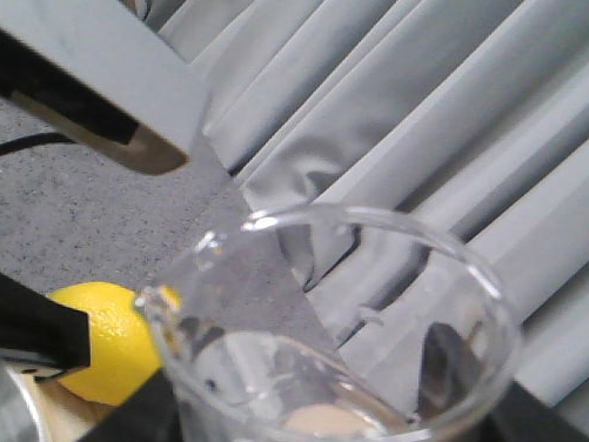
Measured point to point, the surface at [402, 386] and the surface at [187, 370] are 0.038 m apart.
From the look of it, the surface at [402, 386] is 0.102 m from the camera.
From the surface at [156, 15] to the surface at [416, 289] it is 1.004 m.
Measured point to point, the surface at [207, 283] and the surface at [340, 183] are 0.628 m apart.
